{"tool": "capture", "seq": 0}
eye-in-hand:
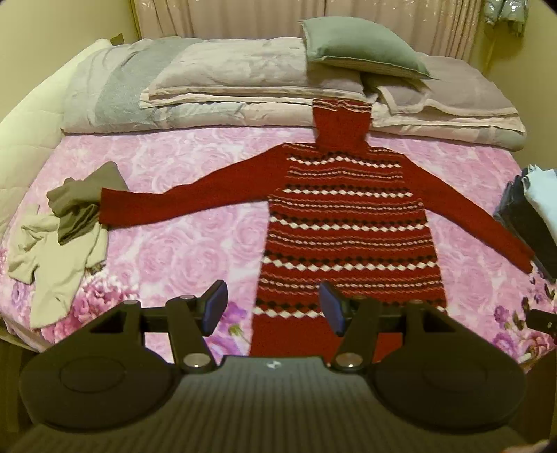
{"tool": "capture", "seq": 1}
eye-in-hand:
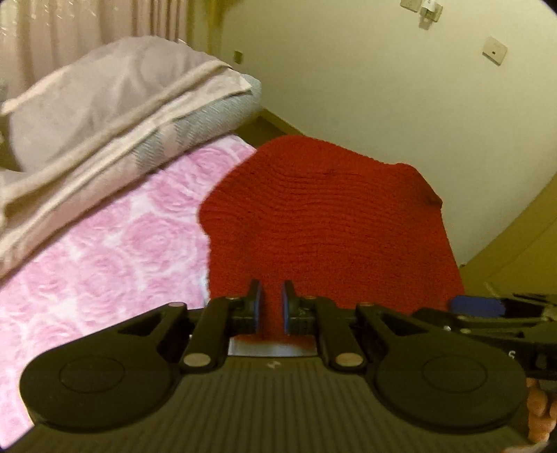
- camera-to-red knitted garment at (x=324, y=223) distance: 22 centimeters
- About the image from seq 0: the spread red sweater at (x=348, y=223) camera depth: 60 centimeters
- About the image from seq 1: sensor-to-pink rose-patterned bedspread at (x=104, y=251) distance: 42 centimeters
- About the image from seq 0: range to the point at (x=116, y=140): 85 centimeters
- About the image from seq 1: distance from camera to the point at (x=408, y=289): 21 centimeters
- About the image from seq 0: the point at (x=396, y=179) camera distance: 67 centimeters
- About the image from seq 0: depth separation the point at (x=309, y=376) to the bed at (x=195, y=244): 53 centimeters
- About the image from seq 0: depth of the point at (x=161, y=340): 47 centimeters
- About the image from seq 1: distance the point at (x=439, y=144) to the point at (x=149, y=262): 128 centimeters
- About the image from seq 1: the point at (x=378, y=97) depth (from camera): 117 centimeters
